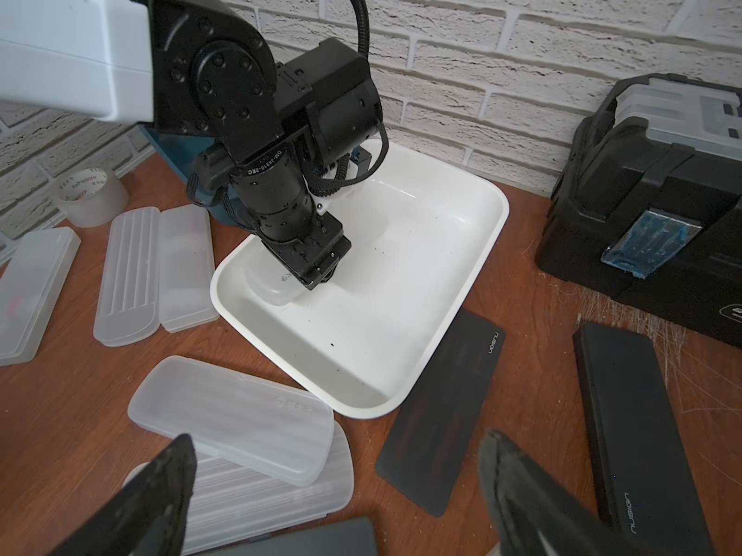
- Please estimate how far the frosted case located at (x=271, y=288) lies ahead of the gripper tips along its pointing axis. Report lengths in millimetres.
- ~275 mm
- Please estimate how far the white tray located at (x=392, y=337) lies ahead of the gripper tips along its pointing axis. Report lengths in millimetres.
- ~248 mm
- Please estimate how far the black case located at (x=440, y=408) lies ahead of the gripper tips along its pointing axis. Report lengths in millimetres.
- ~166 mm
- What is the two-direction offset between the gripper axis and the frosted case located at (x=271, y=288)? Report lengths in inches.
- left: 3.5 in, then down: 4.0 in
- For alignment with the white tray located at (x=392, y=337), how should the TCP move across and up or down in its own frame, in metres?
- right: 0.060 m, then down: 0.148 m
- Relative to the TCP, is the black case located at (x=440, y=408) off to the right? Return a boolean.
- true
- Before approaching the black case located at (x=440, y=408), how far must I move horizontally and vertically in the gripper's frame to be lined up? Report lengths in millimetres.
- right: 101 mm, then down: 171 mm
